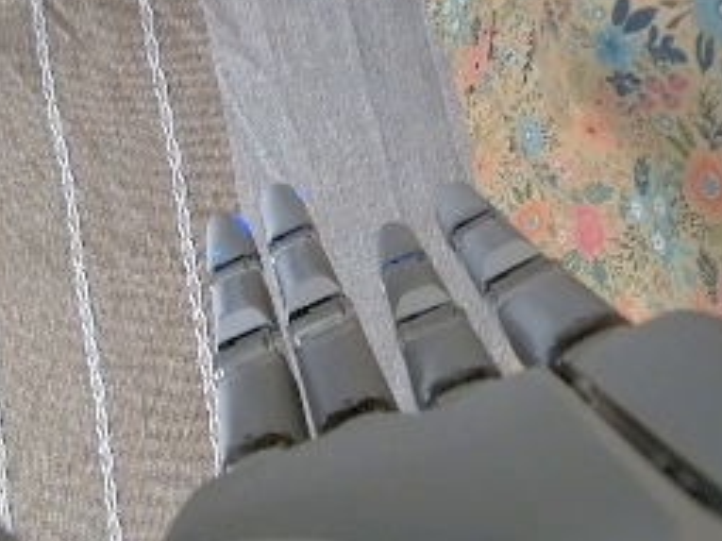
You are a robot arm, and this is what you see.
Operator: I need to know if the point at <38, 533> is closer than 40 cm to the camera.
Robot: Nope
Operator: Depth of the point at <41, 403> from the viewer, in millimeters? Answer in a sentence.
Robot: Along the camera's viewing axis, the point at <41, 403> is 564 mm out.
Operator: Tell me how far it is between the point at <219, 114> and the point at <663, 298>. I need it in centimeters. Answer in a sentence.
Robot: Going straight from the point at <219, 114> to the point at <663, 298> covers 43 cm.
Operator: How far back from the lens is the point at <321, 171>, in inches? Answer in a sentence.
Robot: Looking through the camera, the point at <321, 171> is about 22 in away.
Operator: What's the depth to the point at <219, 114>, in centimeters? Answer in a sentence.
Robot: The estimated depth of the point at <219, 114> from the camera is 57 cm.
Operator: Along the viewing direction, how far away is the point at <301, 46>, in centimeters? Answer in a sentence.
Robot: Looking through the camera, the point at <301, 46> is about 57 cm away.
